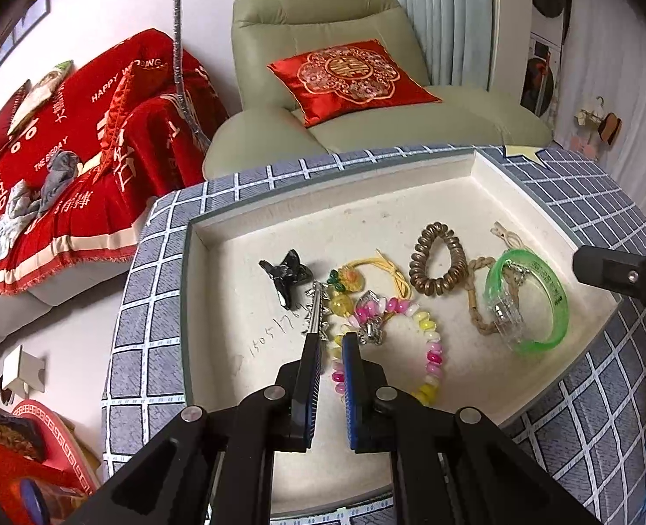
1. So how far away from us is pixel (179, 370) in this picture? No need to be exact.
Around 0.15 m
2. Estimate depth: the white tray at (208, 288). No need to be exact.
Around 0.19 m
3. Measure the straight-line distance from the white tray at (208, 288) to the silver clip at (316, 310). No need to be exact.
Around 0.09 m
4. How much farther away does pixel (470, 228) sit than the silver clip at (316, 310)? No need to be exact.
Around 0.04 m
